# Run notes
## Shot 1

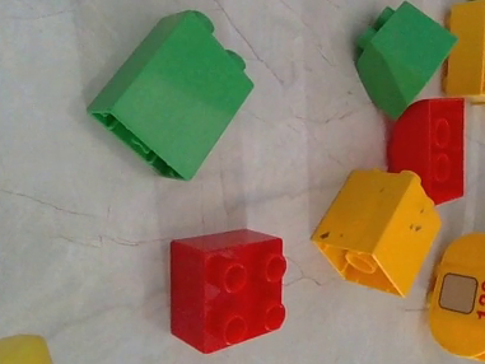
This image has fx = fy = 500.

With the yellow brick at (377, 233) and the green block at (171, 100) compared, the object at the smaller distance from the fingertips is the green block.
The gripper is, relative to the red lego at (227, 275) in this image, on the right.
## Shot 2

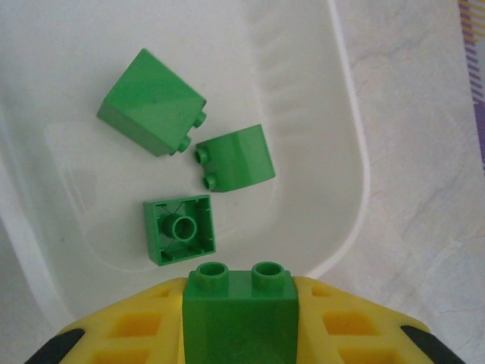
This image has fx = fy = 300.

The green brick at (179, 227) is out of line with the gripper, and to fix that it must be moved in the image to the right.
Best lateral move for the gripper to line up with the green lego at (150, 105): left.
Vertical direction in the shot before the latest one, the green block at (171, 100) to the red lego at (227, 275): down.
